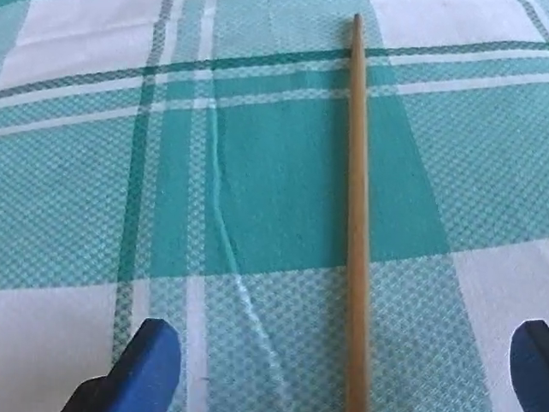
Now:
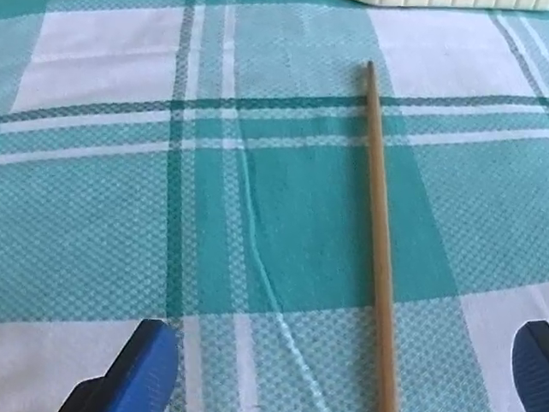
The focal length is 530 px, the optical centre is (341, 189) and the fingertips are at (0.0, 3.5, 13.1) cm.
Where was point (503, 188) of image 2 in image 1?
[506, 135]
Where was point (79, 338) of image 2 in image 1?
[29, 305]
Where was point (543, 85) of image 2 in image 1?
out of view
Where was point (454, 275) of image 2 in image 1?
[446, 230]
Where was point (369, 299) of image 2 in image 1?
[343, 259]
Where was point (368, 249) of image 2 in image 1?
[344, 204]
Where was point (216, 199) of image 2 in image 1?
[181, 159]
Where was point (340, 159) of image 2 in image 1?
[319, 112]
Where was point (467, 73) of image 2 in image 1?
[468, 23]
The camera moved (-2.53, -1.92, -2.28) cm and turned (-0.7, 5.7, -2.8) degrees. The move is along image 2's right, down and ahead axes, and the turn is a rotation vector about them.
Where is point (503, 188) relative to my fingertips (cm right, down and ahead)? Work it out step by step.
Match in image 1: (506, 135)
Lens distortion: small
Without the rotation = (506, 135) rotated by (0.7, -5.7, 2.8) degrees = (452, 137)
Disparity in x = 452 − 503 = -51 px
Pixels from centre = 452 − 341 = 111 px
Depth = (focal length × move right − pixels from centre × move ahead) / disparity = (530 × (-2.53) − 111 × (-2.28)) / (-51) = (-1340.9 − (-253.08)) / (-51) = -1087.82 / (-51) = 21.3 cm
Right of the camera ≈ 6.8 cm
Down from the camera ≈ 0.0 cm
From the fingertips = (right, down, depth) − fingertips = (6.8, 0.0, 21.3) − (0.0, 3.5, 13.1) = (6.8, -3.5, 8.2) cm
Would the fingertips close on that exact spot? no
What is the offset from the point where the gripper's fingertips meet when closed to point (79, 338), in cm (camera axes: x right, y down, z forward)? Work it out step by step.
Match in image 1: (29, 305)
Lens distortion: too large to triangulate
Depth by eye ≈ 15.1 cm
Right of the camera ≈ -8.4 cm
Down from the camera ≈ 4.8 cm
From the fingertips = (right, down, depth) − fingertips = (-8.4, 4.8, 15.1) − (0.0, 3.5, 13.1) = (-8.4, 1.3, 2.0) cm
Would the fingertips close on that exact spot? no
